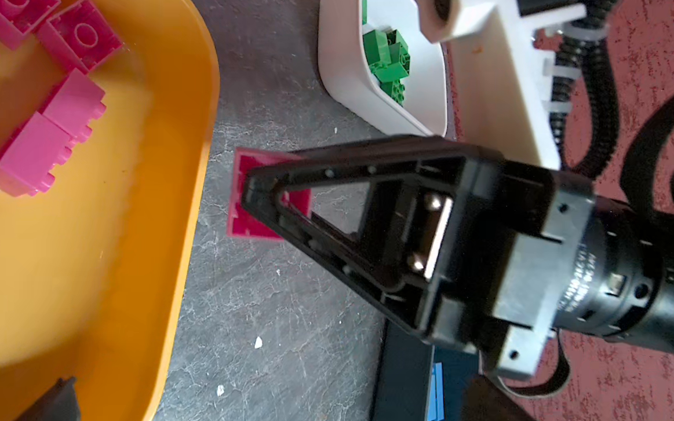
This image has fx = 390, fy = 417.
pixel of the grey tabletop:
(261, 403)
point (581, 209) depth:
5.3 inches
